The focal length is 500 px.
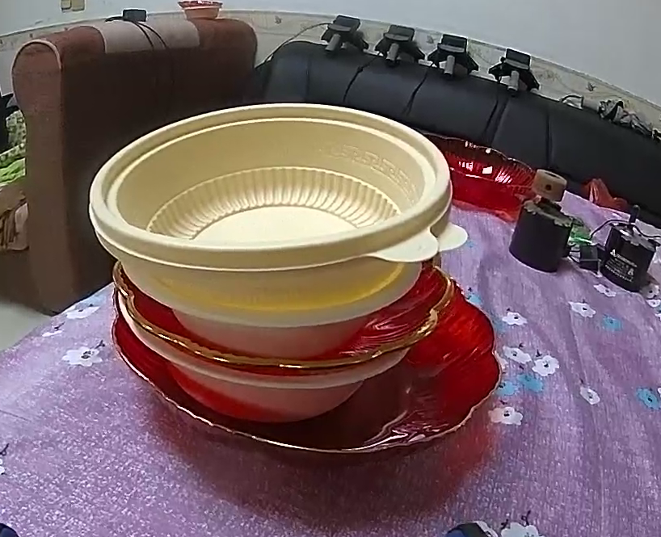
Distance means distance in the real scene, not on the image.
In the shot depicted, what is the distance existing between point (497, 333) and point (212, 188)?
0.23 metres

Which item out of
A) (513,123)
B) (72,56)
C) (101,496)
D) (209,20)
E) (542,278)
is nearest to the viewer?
(101,496)

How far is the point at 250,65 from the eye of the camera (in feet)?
6.11

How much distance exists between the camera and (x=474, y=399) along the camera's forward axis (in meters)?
0.22

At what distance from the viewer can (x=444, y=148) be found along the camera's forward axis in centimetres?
72.6

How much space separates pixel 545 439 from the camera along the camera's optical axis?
0.27 m

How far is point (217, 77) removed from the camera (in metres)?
1.67

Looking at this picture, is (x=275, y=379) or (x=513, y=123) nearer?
(x=275, y=379)

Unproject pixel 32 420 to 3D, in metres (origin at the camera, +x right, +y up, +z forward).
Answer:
(-0.145, -0.070, 0.203)

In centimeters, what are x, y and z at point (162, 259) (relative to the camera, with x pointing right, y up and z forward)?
(-5.3, 0.4, 15.3)

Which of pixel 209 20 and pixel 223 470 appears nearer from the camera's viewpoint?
pixel 223 470

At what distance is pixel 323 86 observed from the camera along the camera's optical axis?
64.50 inches

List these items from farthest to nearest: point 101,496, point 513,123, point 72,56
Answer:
point 513,123 → point 72,56 → point 101,496

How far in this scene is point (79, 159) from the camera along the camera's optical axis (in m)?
1.23

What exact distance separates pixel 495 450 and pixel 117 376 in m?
0.21

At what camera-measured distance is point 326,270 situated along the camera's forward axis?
0.511 feet

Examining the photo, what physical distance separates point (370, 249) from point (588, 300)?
367 millimetres

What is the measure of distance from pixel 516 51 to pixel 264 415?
5.819 feet

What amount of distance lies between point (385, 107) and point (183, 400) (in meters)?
1.53

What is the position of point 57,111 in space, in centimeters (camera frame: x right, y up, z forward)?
(-66.8, 44.6, 110.8)

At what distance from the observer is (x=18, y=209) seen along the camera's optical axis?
132.6cm

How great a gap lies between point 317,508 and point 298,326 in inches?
3.47
